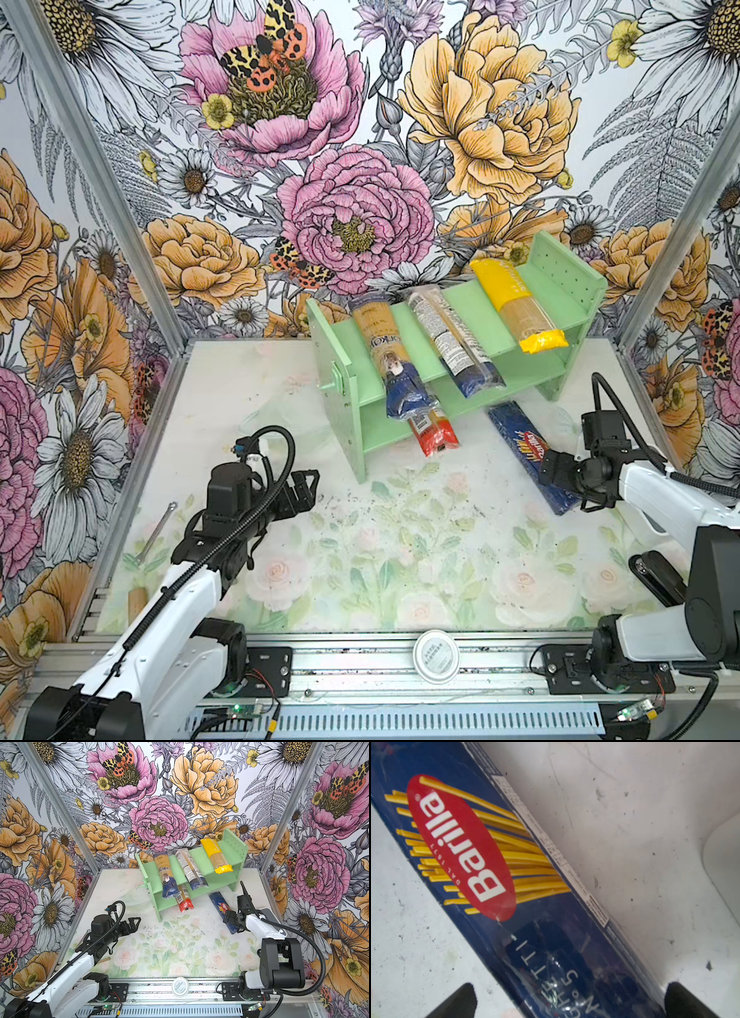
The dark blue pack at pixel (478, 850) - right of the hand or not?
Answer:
No.
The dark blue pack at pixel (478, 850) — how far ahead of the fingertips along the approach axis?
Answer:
Roughly 0.029 m.
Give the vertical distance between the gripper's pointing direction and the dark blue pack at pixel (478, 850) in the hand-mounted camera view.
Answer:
Up by 0.059 m.
